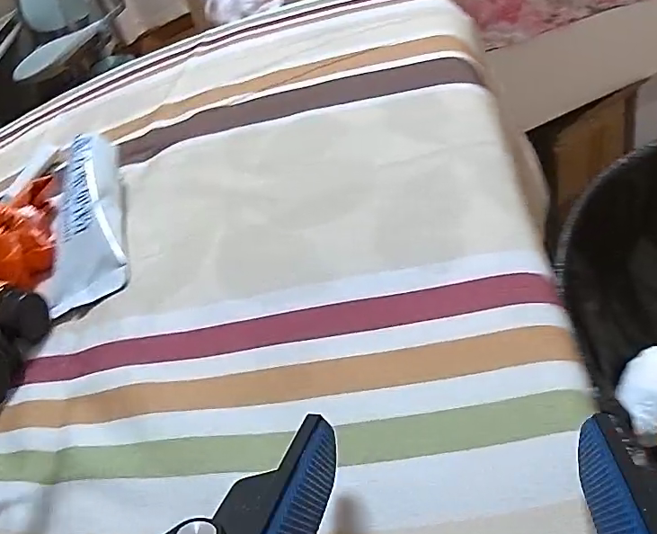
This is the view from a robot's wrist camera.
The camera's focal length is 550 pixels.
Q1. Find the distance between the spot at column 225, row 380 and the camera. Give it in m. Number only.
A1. 0.163

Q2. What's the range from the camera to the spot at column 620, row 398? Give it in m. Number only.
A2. 0.256

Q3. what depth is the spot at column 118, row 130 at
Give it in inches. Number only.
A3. 13.0

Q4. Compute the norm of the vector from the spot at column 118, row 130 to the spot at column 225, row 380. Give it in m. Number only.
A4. 0.231

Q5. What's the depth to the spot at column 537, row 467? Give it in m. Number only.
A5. 0.118

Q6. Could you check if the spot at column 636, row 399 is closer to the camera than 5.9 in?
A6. No.

